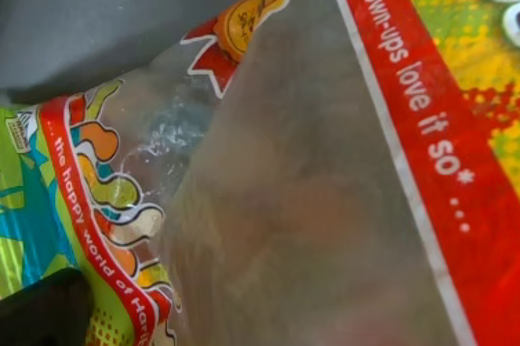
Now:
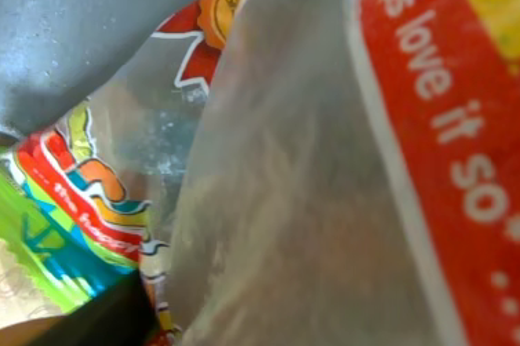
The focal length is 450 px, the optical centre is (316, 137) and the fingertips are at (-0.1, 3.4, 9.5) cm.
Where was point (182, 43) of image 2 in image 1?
[199, 44]
